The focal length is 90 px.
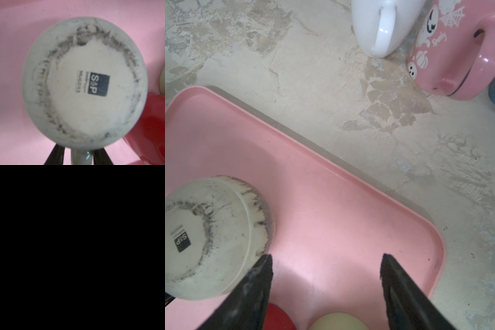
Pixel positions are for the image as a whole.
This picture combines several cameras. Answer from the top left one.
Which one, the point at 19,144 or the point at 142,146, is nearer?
the point at 142,146

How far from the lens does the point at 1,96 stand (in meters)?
0.123

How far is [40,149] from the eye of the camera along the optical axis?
136mm

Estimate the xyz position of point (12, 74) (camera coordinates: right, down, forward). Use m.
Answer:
(-0.096, -0.010, 0.123)

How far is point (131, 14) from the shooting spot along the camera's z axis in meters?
0.139

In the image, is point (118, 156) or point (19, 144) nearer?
point (19, 144)

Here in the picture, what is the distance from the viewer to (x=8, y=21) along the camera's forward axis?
0.387 feet

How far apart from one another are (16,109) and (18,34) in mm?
96

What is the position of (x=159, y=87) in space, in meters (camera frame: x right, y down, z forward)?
(0.124, 0.007, 0.154)

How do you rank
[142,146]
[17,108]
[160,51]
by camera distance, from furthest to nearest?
[160,51]
[17,108]
[142,146]

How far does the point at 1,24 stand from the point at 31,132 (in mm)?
144

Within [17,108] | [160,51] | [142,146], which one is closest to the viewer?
[142,146]

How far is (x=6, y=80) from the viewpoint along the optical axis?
0.402ft

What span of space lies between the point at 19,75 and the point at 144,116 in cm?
16.8

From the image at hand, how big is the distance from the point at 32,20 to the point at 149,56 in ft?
0.593

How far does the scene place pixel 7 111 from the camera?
0.126 meters

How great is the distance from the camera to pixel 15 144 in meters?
0.131

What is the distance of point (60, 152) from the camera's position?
7.2 cm

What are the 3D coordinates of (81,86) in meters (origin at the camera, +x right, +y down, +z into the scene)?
(-0.001, 0.002, 0.056)

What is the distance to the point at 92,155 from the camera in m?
0.077

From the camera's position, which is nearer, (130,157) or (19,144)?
(19,144)

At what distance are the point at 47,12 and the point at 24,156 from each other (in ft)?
0.642

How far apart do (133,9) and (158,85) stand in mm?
118
